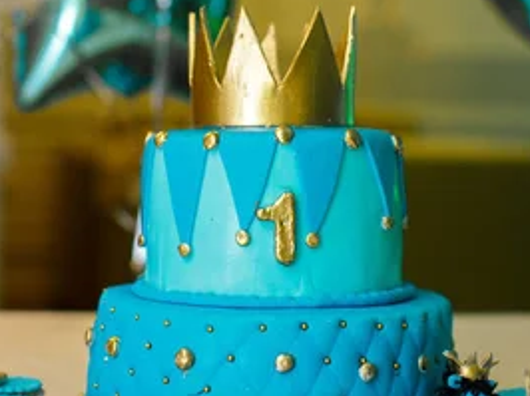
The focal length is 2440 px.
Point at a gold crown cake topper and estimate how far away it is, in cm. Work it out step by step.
Position in the image: (262, 80)
Endpoints: (190, 70), (353, 82)
Span in the image = √((353 − 190)² + (82 − 70)²) = 163 px
Actual span ≈ 10.0 cm
Distance from the camera = focal length × actual span / span in the image = 2440 × 10.0 / 163 = 149.7 cm
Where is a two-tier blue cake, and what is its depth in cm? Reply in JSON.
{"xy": [267, 271], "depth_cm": 145.6}
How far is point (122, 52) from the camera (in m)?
2.48
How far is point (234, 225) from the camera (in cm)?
145.6
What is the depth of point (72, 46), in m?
2.46
